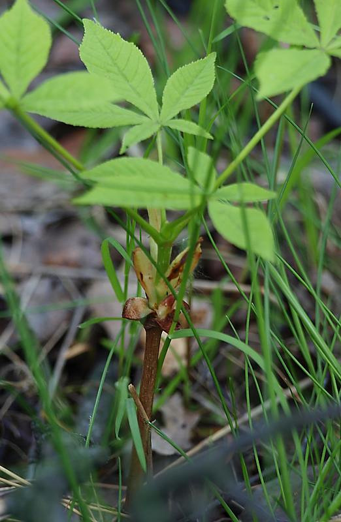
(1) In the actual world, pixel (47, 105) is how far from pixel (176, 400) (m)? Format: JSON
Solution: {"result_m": 0.292}
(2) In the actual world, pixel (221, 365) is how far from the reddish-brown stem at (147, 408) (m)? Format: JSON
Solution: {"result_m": 0.191}
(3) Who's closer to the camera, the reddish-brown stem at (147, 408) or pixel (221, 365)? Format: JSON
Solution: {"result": "reddish-brown stem at (147, 408)"}
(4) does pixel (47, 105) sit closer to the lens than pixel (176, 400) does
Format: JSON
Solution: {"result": true}
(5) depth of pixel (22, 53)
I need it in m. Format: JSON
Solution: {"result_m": 0.304}
